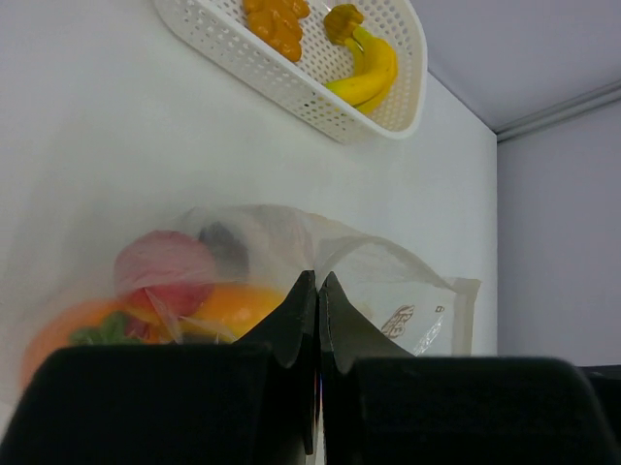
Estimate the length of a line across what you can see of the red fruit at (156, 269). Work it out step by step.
Physical size ≈ 8.0 cm
Opposite edges: (118, 257), (212, 287)
Apparent size = √((212 - 118)² + (287 - 257)²) = 99 px
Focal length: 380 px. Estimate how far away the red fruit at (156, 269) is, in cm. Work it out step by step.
Depth = focal length × physical size / apparent size = 380 × 8.0 / 99 = 30.7 cm
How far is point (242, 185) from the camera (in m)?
0.40
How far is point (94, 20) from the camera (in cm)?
33.8
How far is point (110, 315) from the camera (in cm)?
29.1
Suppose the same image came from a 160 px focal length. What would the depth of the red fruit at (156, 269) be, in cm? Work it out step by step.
Depth = focal length × physical size / apparent size = 160 × 8.0 / 99 = 12.9 cm
